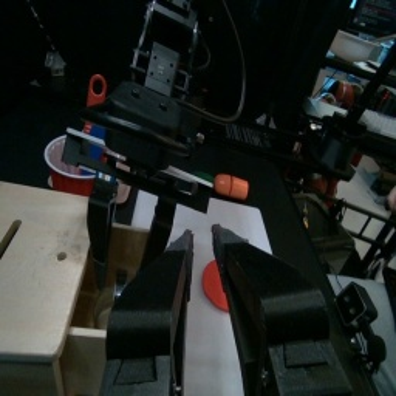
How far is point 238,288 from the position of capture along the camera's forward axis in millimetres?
104

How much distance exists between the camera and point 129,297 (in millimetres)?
80

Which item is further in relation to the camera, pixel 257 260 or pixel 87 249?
pixel 87 249

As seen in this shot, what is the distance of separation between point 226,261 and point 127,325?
6.3cm

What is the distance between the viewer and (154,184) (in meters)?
0.218

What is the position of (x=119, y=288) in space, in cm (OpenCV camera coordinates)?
(-8.8, 7.6, 27.2)

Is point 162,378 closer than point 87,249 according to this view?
Yes

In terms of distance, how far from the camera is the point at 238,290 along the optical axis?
0.341ft

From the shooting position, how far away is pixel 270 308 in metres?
0.073

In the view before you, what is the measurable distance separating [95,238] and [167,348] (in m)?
0.175

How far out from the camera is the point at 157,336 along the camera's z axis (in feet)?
0.231

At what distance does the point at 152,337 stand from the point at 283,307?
40 millimetres

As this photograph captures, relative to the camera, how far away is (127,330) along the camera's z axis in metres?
0.071

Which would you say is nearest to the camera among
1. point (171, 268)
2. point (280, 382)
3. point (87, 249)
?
point (280, 382)

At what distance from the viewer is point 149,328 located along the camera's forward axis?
7.1 cm

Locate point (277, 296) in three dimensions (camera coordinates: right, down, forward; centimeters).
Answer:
(2.5, 2.3, 7.6)

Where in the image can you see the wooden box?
(40,248)
